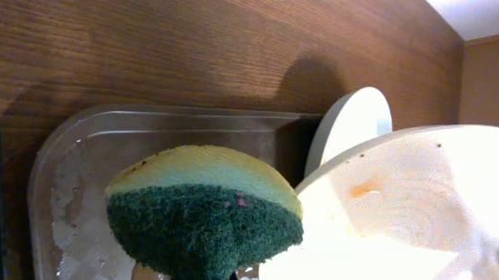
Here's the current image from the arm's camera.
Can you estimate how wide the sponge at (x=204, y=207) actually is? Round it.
0.05 metres

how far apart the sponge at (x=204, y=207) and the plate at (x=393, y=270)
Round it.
0.23 metres

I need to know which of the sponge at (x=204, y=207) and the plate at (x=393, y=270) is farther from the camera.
The plate

